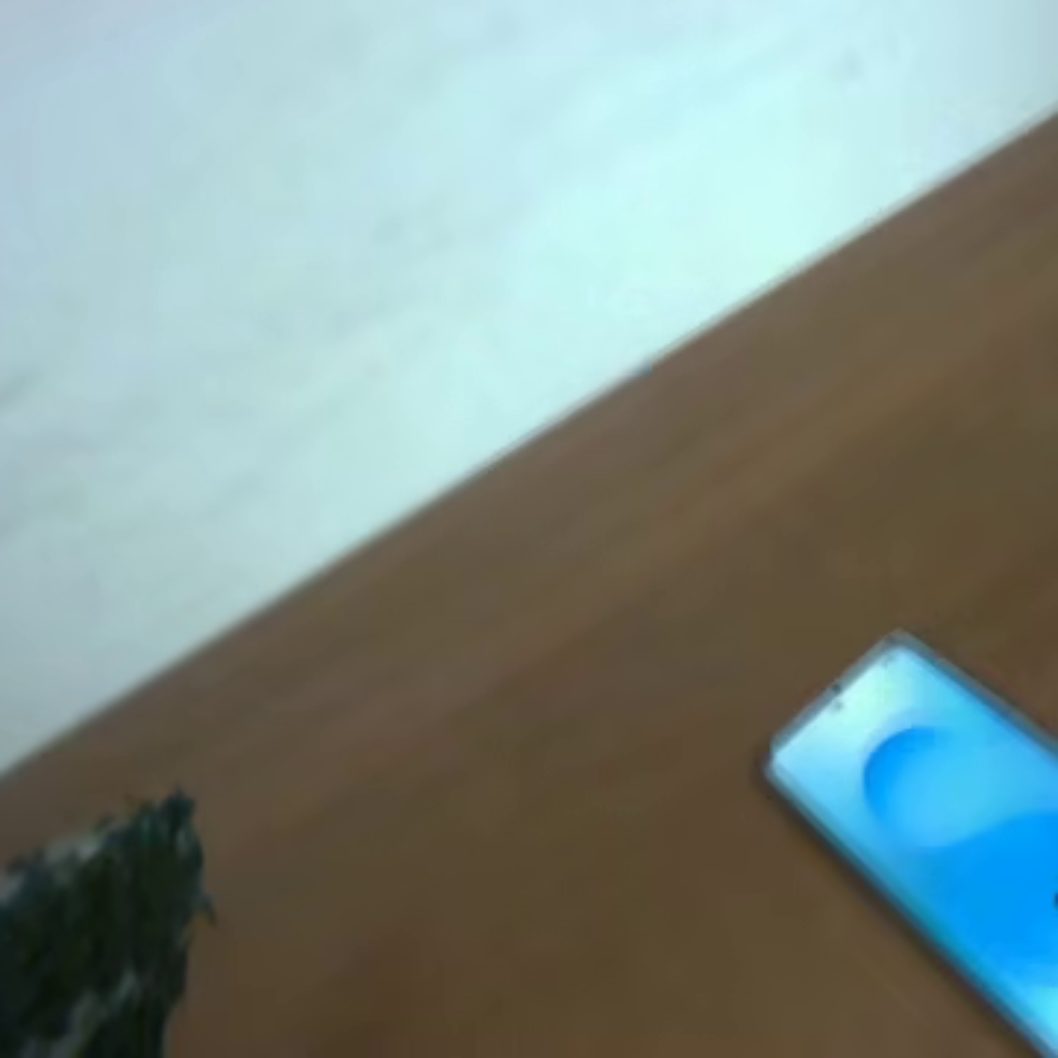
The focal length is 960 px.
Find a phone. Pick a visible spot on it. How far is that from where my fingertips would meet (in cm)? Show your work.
Where the fingertips would meet: pixel (645, 868), depth: about 9.5 cm
Phone: pixel (930, 780), depth: about 33.2 cm
Ahead = object depth - fingertip depth = 33.2 - 9.5 = 23.7 cm
Right of the fingertips: about 9.7 cm
Down from the fingertips: about 5.3 cm
Total distance = sqrt(ahead^2 + right^2 + down^2) = sqrt(23.7^2 + 9.7^2 + 5.3^2) = 26.2 cm
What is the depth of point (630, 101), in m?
0.476
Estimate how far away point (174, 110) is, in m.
0.388
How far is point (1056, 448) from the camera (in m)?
0.414
